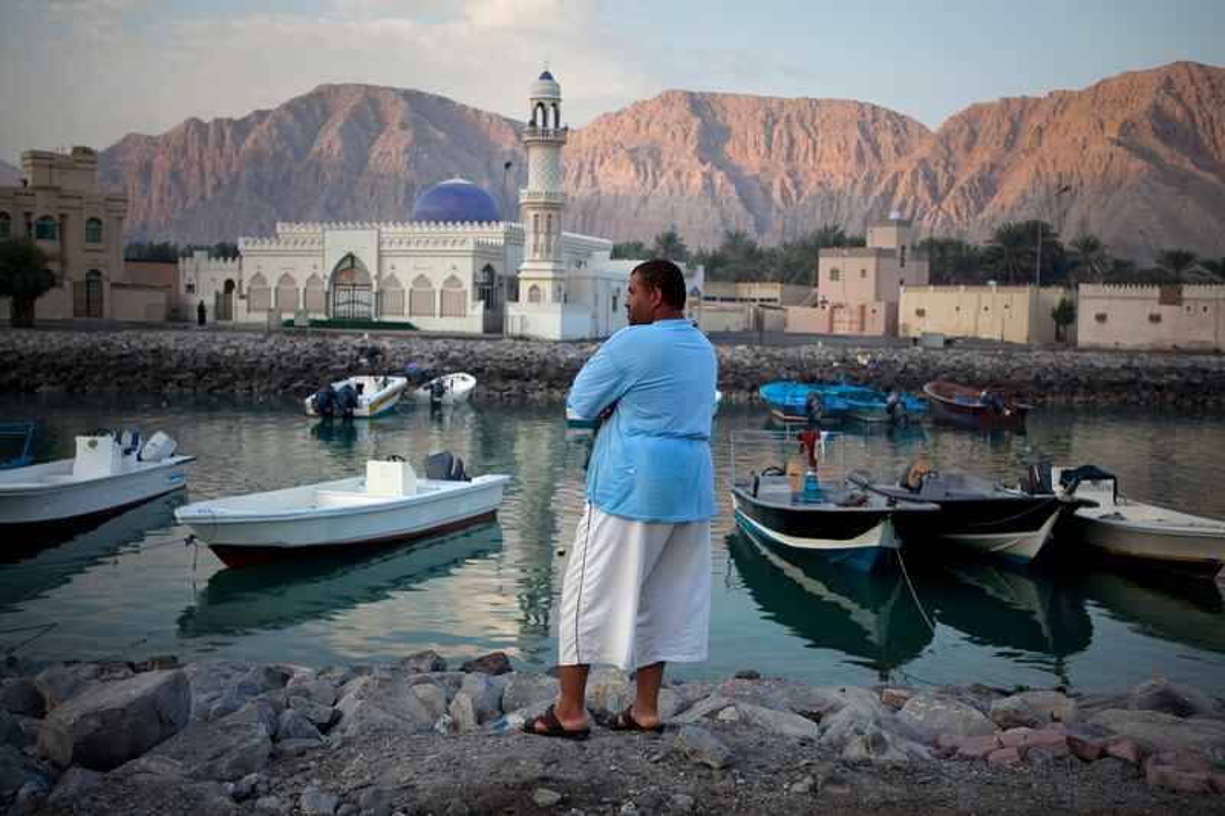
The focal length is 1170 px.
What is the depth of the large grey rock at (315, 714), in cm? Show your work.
Endpoints: (292, 696), (333, 725)
Real span ≈ 35.0 cm
Span in pixels = √((333 − 292)² + (725 − 696)²) = 50 px
Distance from the camera = focal length × real span / span in pixels = 1170 × 35.0 / 50 = 819.0 cm
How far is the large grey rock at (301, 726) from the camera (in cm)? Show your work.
Endpoints: (275, 734), (321, 734)
Real span ≈ 28.5 cm
Span in pixels = 321 − 275 = 46 px
Distance from the camera = focal length × real span / span in pixels = 1170 × 28.5 / 46 = 724.9 cm
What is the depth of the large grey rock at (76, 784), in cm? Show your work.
Endpoints: (48, 803), (103, 772)
Real span ≈ 29.4 cm
Span in pixels = √((103 − 48)² + (803 − 772)²) = 63 px
Distance from the camera = focal length × real span / span in pixels = 1170 × 29.4 / 63 = 546.0 cm
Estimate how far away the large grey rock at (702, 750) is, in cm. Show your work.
Endpoints: (677, 730), (729, 765)
Real span ≈ 31.0 cm
Span in pixels = √((729 − 677)² + (765 − 730)²) = 63 px
Distance from the camera = focal length × real span / span in pixels = 1170 × 31.0 / 63 = 575.7 cm
